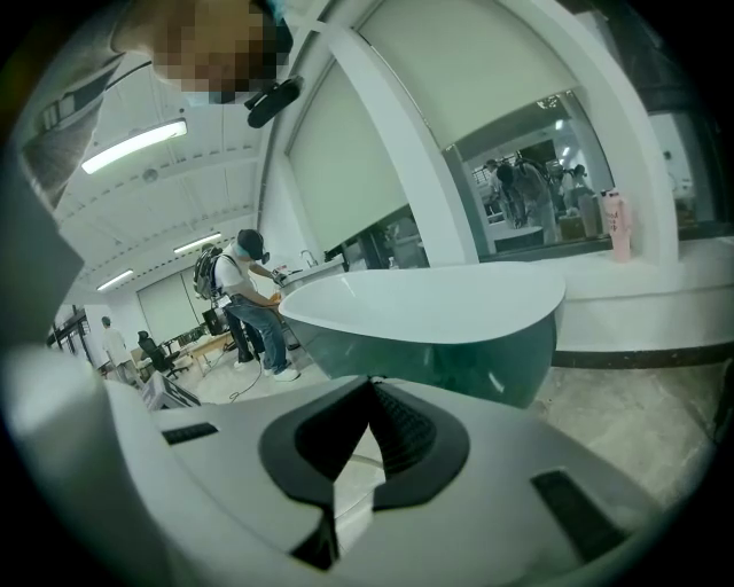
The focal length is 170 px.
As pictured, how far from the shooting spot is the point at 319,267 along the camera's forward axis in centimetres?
139.9

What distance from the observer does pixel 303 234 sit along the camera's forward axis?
2.066m

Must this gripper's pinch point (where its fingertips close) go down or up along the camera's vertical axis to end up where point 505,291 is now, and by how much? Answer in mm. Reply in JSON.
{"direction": "up", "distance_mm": 48}

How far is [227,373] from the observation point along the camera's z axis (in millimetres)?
1818

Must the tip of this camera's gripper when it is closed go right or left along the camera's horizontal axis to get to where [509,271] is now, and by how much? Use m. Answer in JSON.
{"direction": "right", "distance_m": 0.536}

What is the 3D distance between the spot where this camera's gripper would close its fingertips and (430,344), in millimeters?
229

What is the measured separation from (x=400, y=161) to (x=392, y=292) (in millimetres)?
745

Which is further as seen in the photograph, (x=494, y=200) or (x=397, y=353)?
(x=494, y=200)

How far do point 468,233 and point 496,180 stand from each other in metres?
0.385

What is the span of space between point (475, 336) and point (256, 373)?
7.155ft

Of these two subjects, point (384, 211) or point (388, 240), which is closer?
point (384, 211)

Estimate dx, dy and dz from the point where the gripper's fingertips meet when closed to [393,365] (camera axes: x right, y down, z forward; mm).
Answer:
(70, 127, 288)

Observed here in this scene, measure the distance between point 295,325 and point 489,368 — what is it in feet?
2.265

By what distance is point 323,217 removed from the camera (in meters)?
1.821

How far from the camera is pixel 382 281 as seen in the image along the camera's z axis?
3.681 ft

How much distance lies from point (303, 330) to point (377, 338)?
409 mm

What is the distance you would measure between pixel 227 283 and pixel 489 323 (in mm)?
1696

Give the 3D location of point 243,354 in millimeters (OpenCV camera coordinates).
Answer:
(-1717, 894, 2026)

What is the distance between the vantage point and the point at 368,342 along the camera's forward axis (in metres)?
0.411

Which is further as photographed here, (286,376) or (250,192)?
(250,192)

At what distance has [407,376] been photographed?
1.270 feet

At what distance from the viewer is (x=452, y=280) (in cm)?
76.8

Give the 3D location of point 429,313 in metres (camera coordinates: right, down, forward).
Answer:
(0.324, 0.121, 0.873)

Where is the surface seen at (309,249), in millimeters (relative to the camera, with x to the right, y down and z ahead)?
(-740, -521, 2101)

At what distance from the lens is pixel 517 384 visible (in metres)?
0.281

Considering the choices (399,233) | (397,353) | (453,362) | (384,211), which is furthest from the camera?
(399,233)

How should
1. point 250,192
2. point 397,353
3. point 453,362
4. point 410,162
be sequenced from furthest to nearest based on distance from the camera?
1. point 250,192
2. point 410,162
3. point 397,353
4. point 453,362
